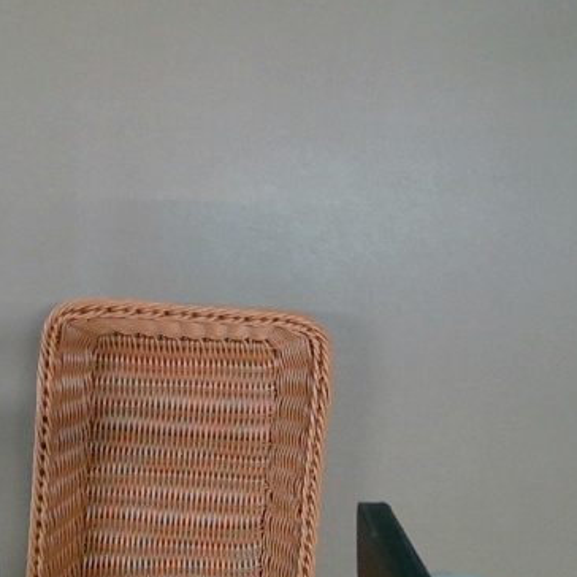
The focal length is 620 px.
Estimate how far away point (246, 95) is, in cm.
56.6
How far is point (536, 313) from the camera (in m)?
0.58
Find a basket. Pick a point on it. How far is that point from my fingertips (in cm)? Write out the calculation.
Where the fingertips would meet: pixel (177, 515), depth ≈ 16.4 cm
Basket: pixel (184, 412), depth ≈ 57.3 cm
Ahead = object depth − fingertip depth = 57.3 − 16.4 = 40.9 cm
Right of the fingertips ≈ -2.0 cm
Down from the fingertips ≈ 5.2 cm
Distance = √(ahead² + right² + down²) = √(40.9² + (-2.0)² + 5.2²) = 41.3 cm
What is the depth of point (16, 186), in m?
0.57
